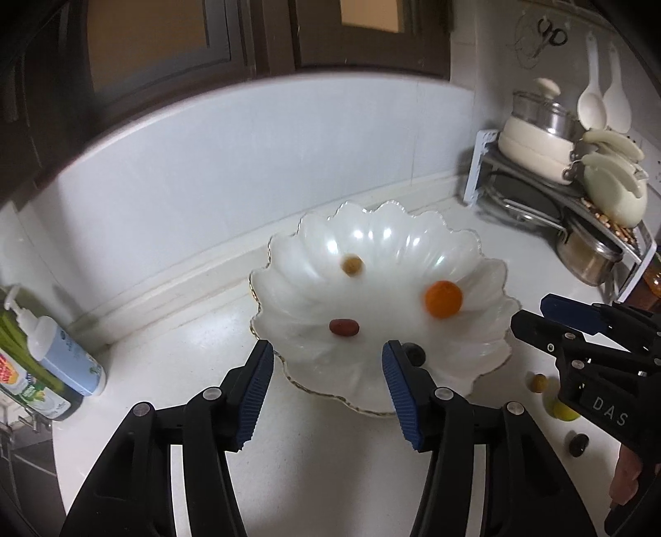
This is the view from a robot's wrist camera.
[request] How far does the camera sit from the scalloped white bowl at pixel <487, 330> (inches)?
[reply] about 8.9 in
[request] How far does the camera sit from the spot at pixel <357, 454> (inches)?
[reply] about 7.5 in
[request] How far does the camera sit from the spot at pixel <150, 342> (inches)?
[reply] about 11.1 in
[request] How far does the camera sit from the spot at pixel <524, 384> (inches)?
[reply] about 8.2 in
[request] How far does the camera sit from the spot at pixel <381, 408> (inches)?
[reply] about 6.4 in
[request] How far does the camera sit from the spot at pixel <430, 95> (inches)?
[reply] about 12.5 in
